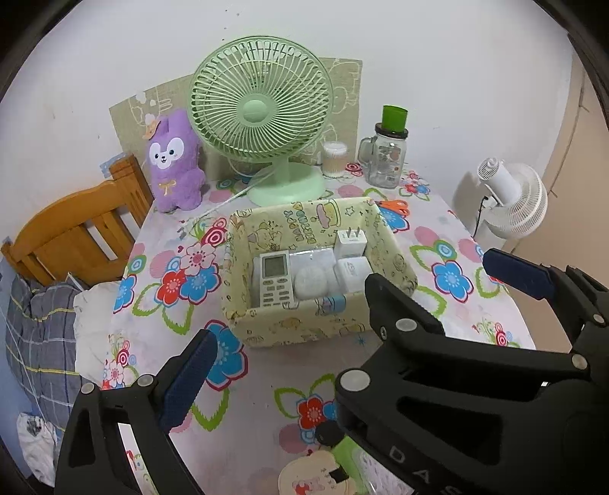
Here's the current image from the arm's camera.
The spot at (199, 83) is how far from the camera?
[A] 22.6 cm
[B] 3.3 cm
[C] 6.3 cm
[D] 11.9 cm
A
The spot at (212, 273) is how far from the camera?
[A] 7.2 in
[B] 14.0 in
B
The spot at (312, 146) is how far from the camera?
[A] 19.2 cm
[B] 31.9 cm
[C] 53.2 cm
C
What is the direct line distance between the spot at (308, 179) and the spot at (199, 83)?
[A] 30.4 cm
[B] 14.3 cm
A
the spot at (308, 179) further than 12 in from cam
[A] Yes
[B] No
A
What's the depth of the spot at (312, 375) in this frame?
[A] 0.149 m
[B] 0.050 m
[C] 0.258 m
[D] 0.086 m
C
